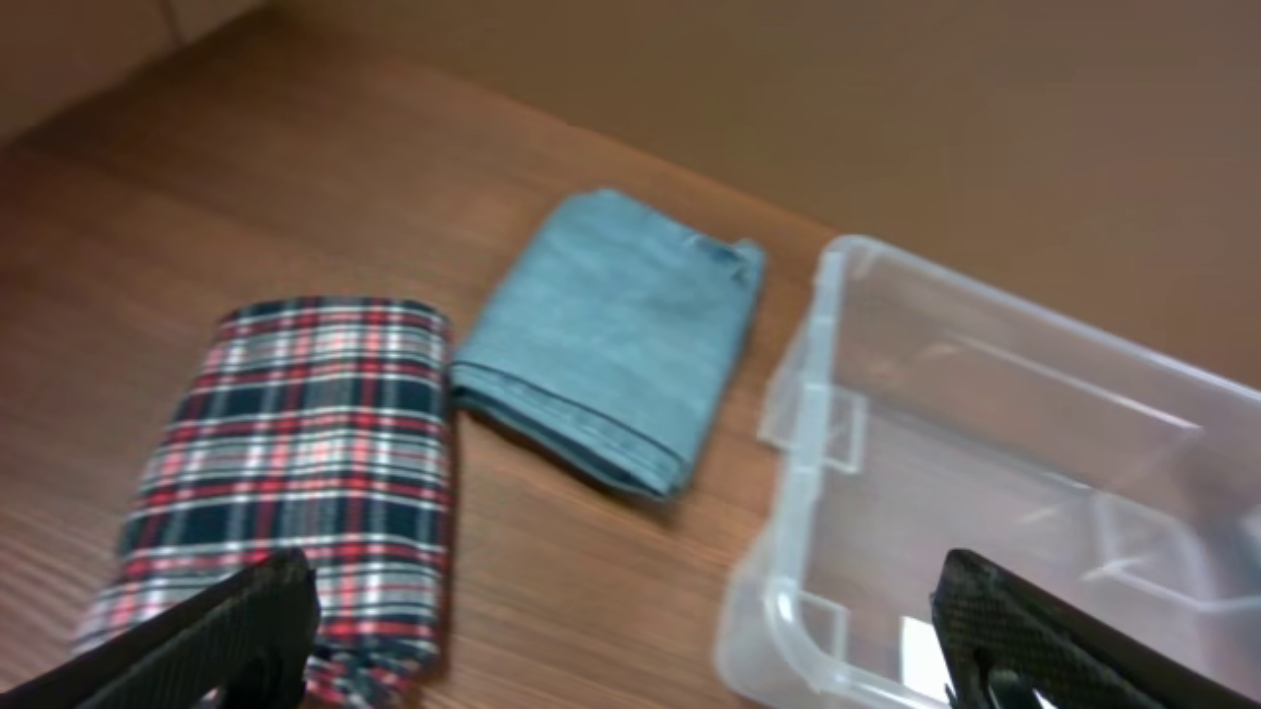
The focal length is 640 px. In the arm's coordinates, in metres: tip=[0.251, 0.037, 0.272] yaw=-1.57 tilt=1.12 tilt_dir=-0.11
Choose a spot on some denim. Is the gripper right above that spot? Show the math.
Denim: pixel (597, 355)
Going straight down, the gripper lands: below the picture
Offset right in the picture ~ 0.030 m
Offset up in the picture ~ 0.224 m
Picture right, in the arm's axes = (cos(yaw), sin(yaw)) = (cos(-1.57), sin(-1.57)) = (0.001, -1.000)
Picture up, in the arm's axes = (-sin(yaw), cos(yaw)) = (1.000, 0.001)
Move = offset right * picture right + offset up * picture up = 0.030 * (0.001, -1.000) + 0.224 * (1.000, 0.001) = (0.224, -0.030) m
Goal = tip + move = (0.251, 0.037) + (0.224, -0.030) = (0.475, 0.007) m
Distance to move = sqrt(0.224**2 + (-0.030)**2) = 0.226 m
Lined up (within 0.02 m)? 0.226 >= 0.02, so no
